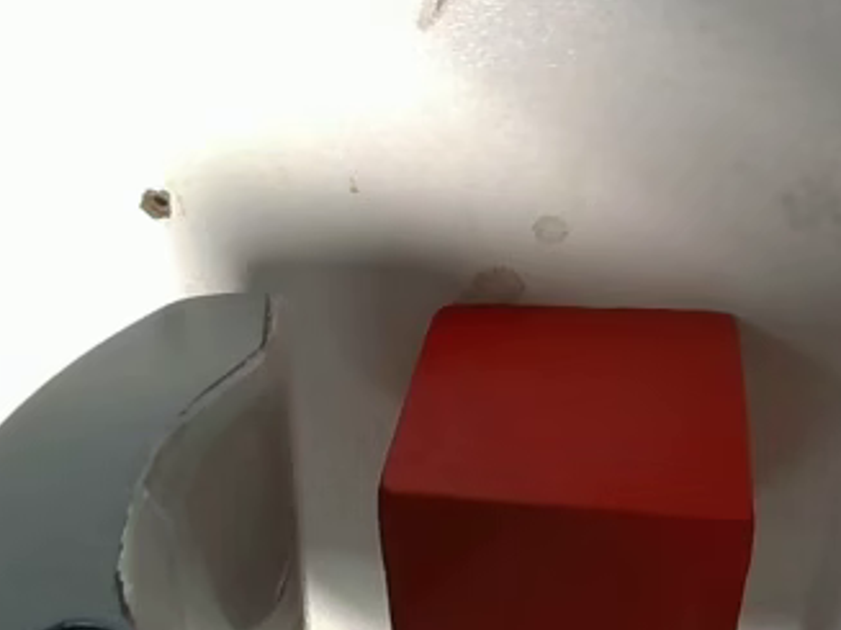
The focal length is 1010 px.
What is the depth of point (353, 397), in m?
0.158
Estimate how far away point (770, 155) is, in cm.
11.7
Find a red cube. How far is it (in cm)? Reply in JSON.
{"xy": [572, 502], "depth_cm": 10.4}
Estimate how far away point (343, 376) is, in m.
0.156
